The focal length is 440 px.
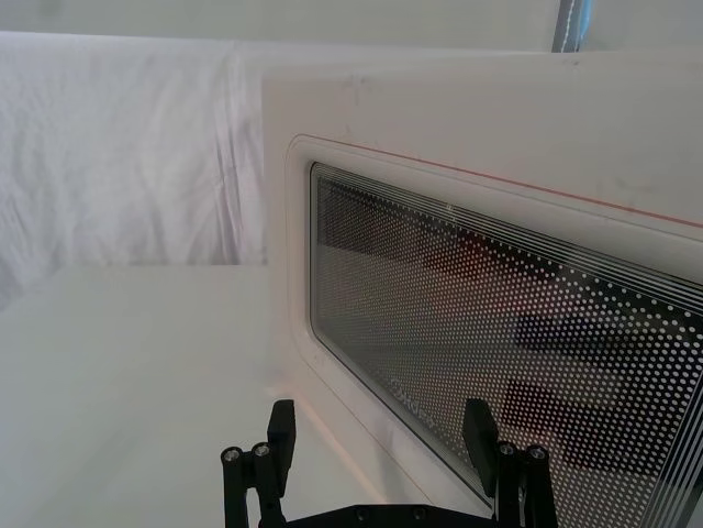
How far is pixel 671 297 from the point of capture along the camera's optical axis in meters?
0.125

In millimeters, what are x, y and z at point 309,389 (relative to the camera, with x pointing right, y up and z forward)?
(-36, -99, 347)

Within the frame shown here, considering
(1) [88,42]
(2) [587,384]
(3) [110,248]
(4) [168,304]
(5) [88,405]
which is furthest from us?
(3) [110,248]

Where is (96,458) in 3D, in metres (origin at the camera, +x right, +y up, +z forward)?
(-0.186, -0.139, 0.310)

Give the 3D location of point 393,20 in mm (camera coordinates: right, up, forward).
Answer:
(75, 465, 822)

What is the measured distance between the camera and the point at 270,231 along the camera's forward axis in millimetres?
333

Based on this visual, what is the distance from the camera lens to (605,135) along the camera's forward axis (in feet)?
0.406

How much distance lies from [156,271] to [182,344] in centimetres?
20.7

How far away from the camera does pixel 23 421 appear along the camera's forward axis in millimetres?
340

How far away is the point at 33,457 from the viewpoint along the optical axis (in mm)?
309

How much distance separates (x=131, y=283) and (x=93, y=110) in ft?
0.824

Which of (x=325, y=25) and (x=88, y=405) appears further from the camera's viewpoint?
(x=325, y=25)

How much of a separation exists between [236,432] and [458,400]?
20.0 cm

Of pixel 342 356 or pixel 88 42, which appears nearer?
pixel 342 356

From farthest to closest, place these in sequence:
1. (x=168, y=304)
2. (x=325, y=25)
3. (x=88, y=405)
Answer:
(x=325, y=25) > (x=168, y=304) > (x=88, y=405)

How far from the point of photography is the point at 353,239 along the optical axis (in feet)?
0.838

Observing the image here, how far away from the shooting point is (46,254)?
2.159 feet

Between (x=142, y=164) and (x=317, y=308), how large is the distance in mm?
460

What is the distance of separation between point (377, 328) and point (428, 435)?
6.4 cm

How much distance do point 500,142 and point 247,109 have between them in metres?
0.539

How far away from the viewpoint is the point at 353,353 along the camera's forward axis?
0.930 feet

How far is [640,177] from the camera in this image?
0.119 metres

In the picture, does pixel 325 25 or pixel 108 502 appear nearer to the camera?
pixel 108 502
